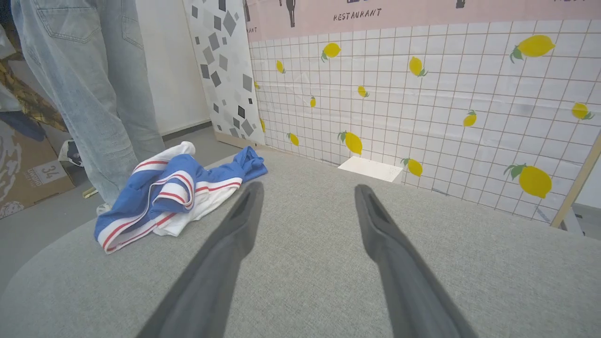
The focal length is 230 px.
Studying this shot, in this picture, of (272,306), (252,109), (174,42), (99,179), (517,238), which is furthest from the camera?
(174,42)

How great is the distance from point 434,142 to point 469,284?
23.79 inches

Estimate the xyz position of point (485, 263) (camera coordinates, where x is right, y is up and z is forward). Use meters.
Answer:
(0.187, -0.095, 0.224)

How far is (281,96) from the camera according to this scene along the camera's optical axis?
3.431ft

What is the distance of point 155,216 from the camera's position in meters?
0.30

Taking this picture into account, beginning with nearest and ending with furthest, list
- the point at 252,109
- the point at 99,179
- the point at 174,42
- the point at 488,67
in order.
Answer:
the point at 488,67, the point at 99,179, the point at 252,109, the point at 174,42

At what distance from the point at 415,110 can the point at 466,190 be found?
0.965ft

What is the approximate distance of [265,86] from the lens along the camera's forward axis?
3.569ft

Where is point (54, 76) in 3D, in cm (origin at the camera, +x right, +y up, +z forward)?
(-65.6, 24.8, 58.3)

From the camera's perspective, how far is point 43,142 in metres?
1.09

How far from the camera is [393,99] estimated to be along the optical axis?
0.74m

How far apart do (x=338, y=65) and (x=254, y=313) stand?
0.81 m

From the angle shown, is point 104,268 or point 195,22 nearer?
point 104,268

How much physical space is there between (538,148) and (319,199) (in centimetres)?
61.9

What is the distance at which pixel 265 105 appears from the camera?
114.3 centimetres

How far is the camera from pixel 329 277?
0.22 m

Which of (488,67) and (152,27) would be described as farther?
(152,27)

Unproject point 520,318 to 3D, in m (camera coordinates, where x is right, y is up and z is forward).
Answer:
(0.179, -0.121, 0.176)

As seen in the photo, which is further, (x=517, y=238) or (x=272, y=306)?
(x=517, y=238)

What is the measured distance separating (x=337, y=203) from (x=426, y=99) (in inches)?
21.44

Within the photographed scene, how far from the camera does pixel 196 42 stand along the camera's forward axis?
4.194 ft

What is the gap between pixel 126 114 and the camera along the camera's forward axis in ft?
2.74

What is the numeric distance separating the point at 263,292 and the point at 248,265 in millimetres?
36
